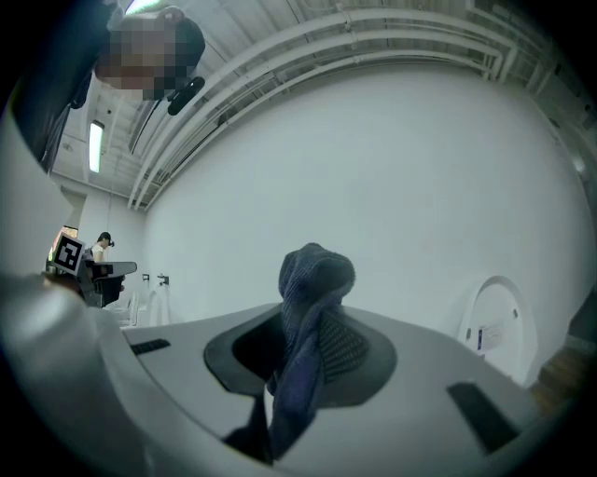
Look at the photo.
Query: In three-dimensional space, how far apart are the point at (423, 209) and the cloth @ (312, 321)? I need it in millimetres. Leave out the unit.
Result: 626
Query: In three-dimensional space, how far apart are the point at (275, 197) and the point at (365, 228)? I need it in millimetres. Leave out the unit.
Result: 484
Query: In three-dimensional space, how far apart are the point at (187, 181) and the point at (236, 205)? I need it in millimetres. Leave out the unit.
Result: 1135
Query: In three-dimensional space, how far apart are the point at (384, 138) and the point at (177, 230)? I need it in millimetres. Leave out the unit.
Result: 1900
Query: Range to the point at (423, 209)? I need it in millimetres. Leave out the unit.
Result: 458
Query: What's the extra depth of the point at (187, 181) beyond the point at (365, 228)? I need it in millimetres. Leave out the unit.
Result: 801
